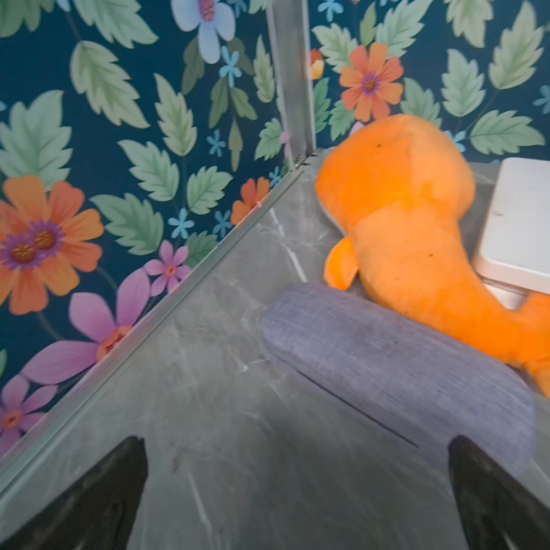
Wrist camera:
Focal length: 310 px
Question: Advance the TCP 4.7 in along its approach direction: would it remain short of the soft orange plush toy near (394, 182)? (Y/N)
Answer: Y

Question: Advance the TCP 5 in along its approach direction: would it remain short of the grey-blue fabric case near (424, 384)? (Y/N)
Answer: N

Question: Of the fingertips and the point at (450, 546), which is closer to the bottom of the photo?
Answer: the point at (450, 546)

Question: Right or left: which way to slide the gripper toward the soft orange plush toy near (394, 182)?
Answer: right

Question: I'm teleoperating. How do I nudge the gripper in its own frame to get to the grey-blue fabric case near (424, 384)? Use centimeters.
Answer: 6.2 cm right; 2.9 cm down; 5.4 cm forward

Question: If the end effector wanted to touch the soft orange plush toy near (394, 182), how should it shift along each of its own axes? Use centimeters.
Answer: 6.6 cm right; 4.5 cm up; 16.3 cm forward

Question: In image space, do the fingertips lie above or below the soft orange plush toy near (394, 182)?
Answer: below

